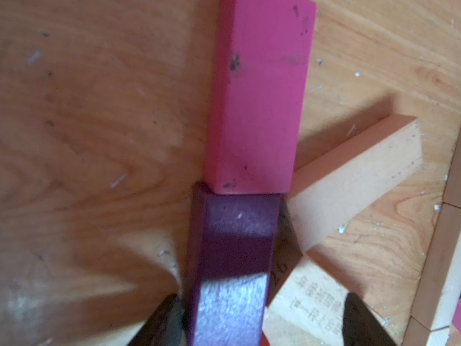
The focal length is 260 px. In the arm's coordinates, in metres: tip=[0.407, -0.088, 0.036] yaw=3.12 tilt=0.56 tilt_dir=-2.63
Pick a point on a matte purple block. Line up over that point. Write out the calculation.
Matte purple block: at (230, 257)
Going straight down, the gripper lands at: (257, 299)
Gap right in the image ≈ -0.010 m
Gap up in the image ≈ 0.020 m
Image right, in the arm's axes = (cos(yaw), sin(yaw)) = (cos(3.12), sin(3.12)) = (-1.000, 0.022)
Image up, in the arm's axes = (-sin(yaw), cos(yaw)) = (-0.022, -1.000)
Move = gap right * image right + gap up * image up = -0.010 * (-1.000, 0.022) + 0.020 * (-0.022, -1.000) = (0.010, -0.020) m
New position = tip + move = (0.407, -0.088) + (0.010, -0.020) = (0.417, -0.108) m
Distance to move = sqrt(0.010^2 + (-0.020)^2) = 0.022 m
Already lined up (within 0.02 m)? 0.022 >= 0.02, so no
